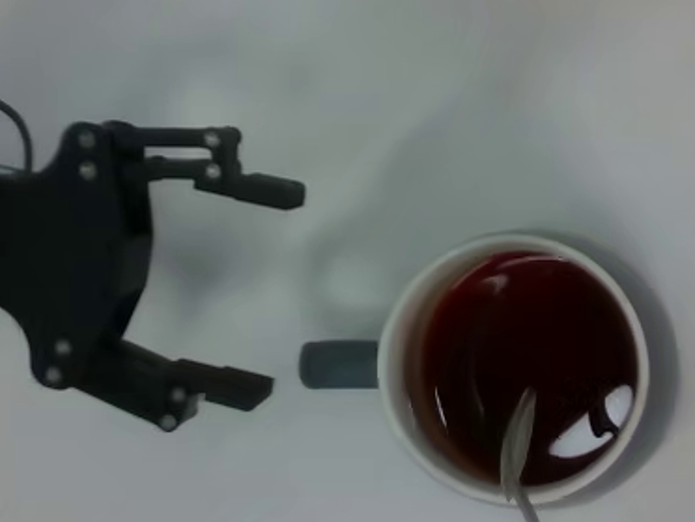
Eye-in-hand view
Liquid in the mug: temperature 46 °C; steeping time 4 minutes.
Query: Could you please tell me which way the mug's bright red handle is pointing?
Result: The handle is dark grey, not red; it points left.
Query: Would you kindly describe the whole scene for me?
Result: A black two-fingered robot gripper reaches in from the left over a plain, pale surface. On the right is a mug with a dark handle pointing towards the gripper, holding a dark reddish liquid with a spoon resting in it.
Query: What's the depth to the cup at (524, 369) in inches? Number only.
Result: 15.3
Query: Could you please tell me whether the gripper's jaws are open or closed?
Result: They are open.
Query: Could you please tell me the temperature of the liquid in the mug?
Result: It is 46 °C.
Query: Judge whether the spot at (311, 236) lies more than 10 inches away from the camera.
Result: yes
